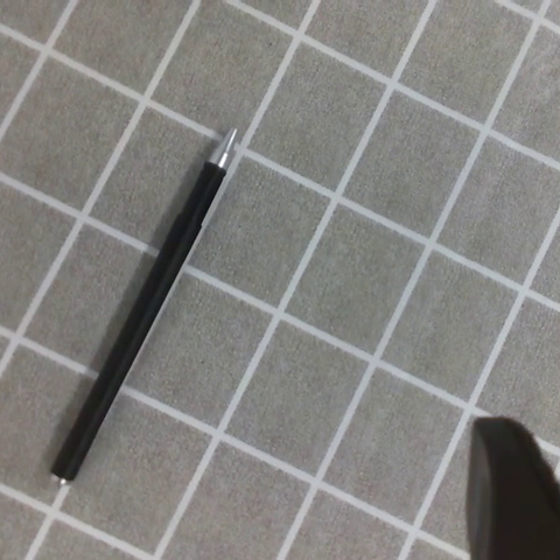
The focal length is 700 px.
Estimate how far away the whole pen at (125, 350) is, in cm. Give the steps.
True span: about 14.2 cm
Opposite edges: (60, 481), (234, 131)
Span in pixels = sqrt((234 - 60)^2 + (481 - 131)^2) = 391 px
Distance from the camera = focal length * true span / span in pixels = 700 * 14.2 / 391 = 25.4 cm
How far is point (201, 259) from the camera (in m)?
0.26
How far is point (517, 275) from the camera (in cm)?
26.7
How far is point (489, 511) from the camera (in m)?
0.08
